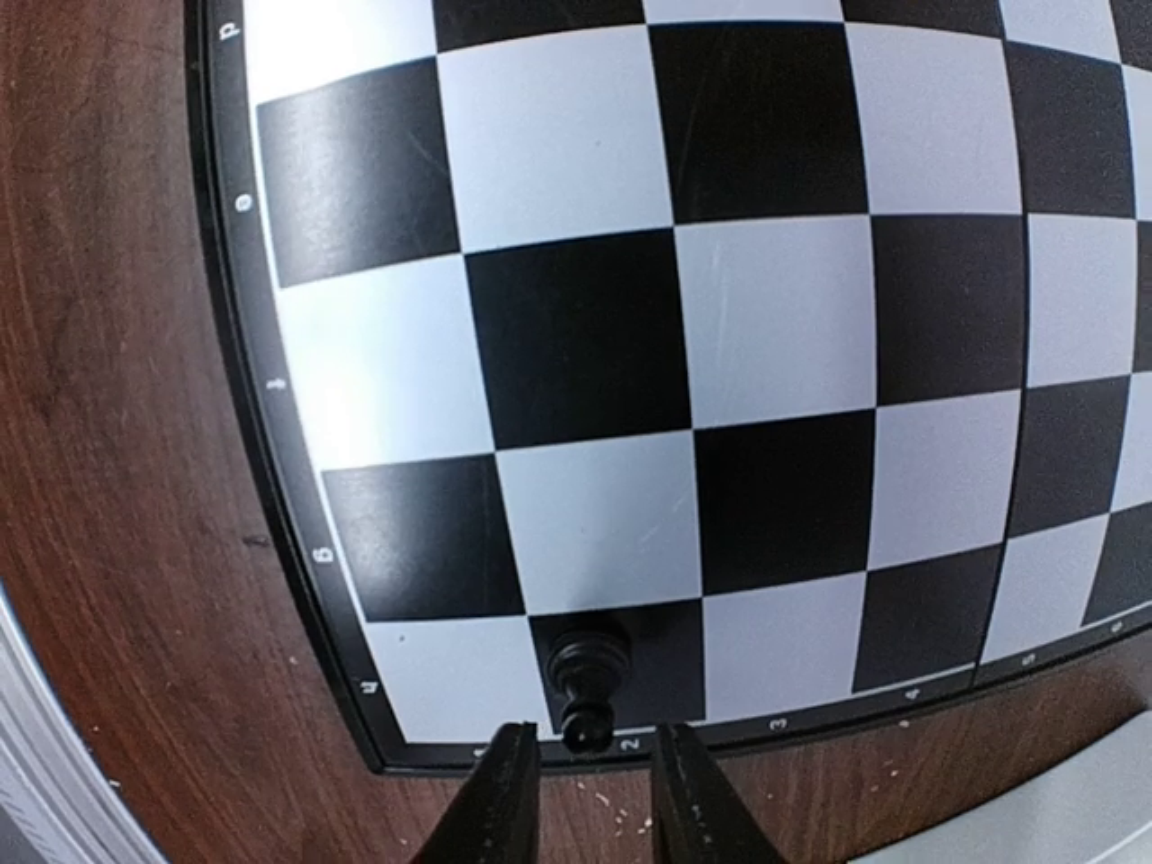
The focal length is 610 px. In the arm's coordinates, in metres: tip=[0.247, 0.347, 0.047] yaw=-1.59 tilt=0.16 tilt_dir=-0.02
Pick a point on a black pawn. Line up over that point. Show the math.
Black pawn: at (589, 665)
Spot straight below the gripper: (594, 754)
Offset right in the image ≈ 0.000 m
Offset up in the image ≈ 0.009 m
Image right, in the arm's axes = (cos(yaw), sin(yaw)) = (cos(-1.59), sin(-1.59)) = (-0.019, -1.000)
Image up, in the arm's axes = (-sin(yaw), cos(yaw)) = (1.000, -0.019)
Move = offset right × image right + offset up × image up = 0.000 × (-0.019, -1.000) + 0.009 × (1.000, -0.019) = (0.009, 0.000) m
Goal = tip + move = (0.247, 0.347) + (0.009, 0.000) = (0.256, 0.347) m
Length of the move = √(0.009² + 0.000²) = 0.009 m
Lined up before moving (within 0.02 m)? 0.009 < 0.02, so yes
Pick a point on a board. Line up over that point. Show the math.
Board: at (713, 328)
Spot straight below the gripper: (594, 754)
Offset right in the image ≈ 0.019 m
Offset up in the image ≈ 0.067 m
Image right, in the arm's axes = (cos(yaw), sin(yaw)) = (cos(-1.59), sin(-1.59)) = (-0.019, -1.000)
Image up, in the arm's axes = (-sin(yaw), cos(yaw)) = (1.000, -0.019)
Move = offset right × image right + offset up × image up = 0.019 × (-0.019, -1.000) + 0.067 × (1.000, -0.019) = (0.067, -0.020) m
Goal = tip + move = (0.247, 0.347) + (0.067, -0.020) = (0.314, 0.327) m
Length of the move = √(0.067² + (-0.020)²) = 0.070 m
Lined up before moving (within 0.02 m)? 0.070 ≥ 0.02, so no
